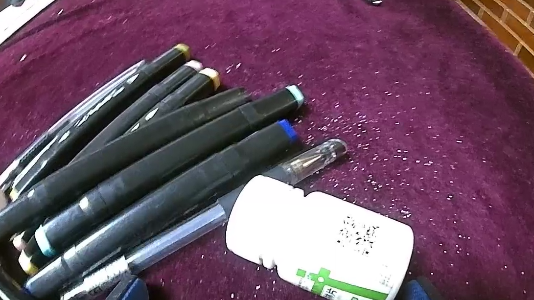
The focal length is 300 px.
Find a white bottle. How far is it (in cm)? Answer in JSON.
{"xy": [339, 251], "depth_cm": 8.7}
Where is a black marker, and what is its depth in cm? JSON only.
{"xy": [228, 169], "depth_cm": 12.6}
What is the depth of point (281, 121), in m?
0.139
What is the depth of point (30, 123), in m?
0.172
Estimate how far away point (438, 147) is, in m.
0.149
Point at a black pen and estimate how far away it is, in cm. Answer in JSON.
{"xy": [119, 191], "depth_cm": 11.3}
